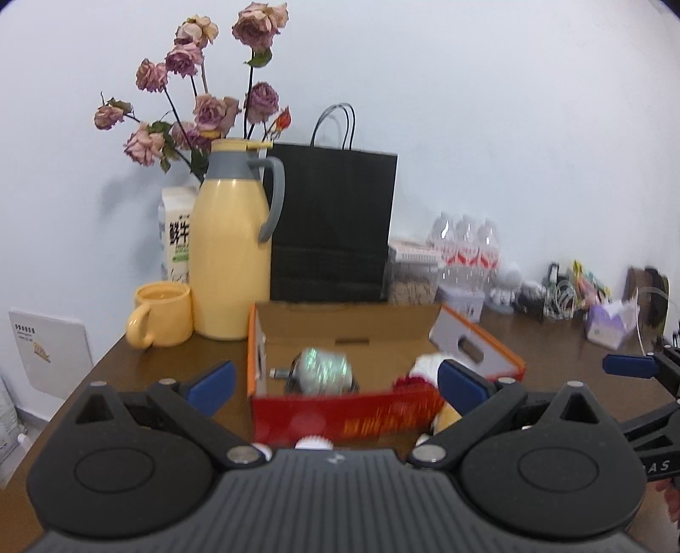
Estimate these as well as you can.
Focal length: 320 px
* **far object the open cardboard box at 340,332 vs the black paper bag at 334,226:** the black paper bag
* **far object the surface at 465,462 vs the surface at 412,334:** the surface at 412,334
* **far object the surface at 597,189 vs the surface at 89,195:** the surface at 597,189
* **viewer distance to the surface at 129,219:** 65.8 cm
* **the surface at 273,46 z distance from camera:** 57.3 cm
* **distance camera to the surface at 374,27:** 57.6 cm
